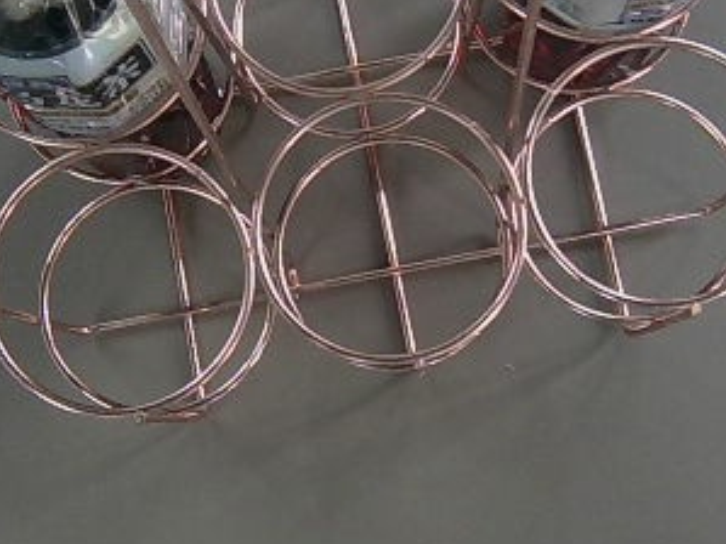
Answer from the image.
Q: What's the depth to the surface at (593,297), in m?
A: 0.463 meters
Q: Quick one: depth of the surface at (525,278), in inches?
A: 18.3 inches
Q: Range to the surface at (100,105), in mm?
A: 337 millimeters
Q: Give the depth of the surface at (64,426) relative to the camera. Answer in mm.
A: 466 millimeters
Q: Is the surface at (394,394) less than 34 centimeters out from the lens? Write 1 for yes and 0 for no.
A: 0
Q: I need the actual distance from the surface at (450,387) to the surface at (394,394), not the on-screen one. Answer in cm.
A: 2.3 centimeters
